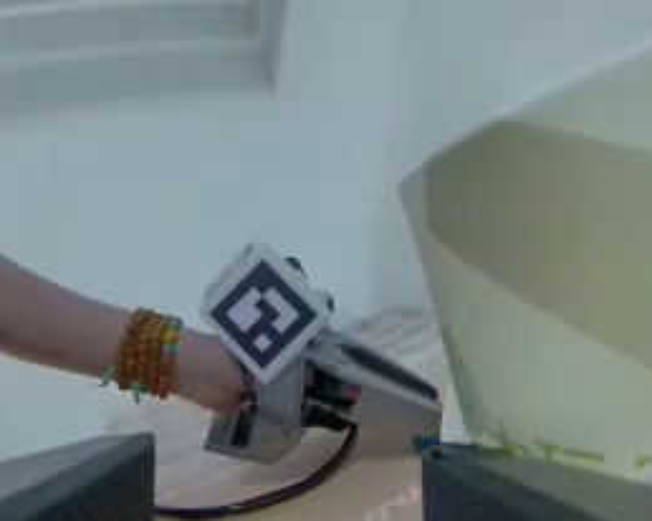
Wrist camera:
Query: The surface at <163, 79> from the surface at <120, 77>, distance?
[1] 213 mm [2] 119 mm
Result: [2] 119 mm
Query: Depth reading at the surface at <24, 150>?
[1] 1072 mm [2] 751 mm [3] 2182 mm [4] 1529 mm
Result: [2] 751 mm
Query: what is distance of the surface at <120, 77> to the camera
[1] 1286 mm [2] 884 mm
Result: [2] 884 mm
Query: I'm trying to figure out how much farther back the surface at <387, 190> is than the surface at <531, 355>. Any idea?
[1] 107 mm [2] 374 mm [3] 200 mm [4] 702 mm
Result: [4] 702 mm
